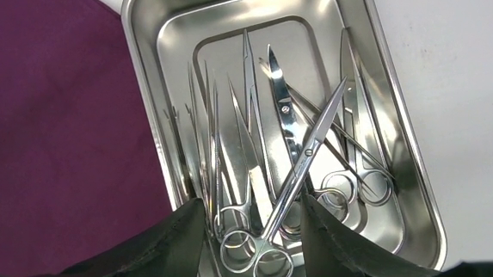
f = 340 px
Distance from the claw tips to the tray seen at (x=187, y=12) is estimated at 17.8 cm.
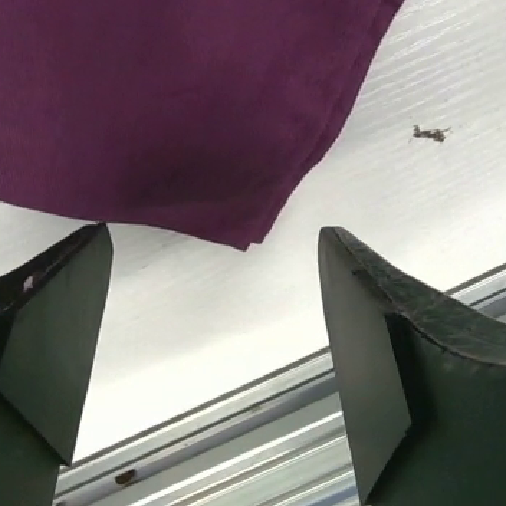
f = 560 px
Distance from the claw tips to the cloth seen at (x=114, y=22) is estimated at 6.0 cm.
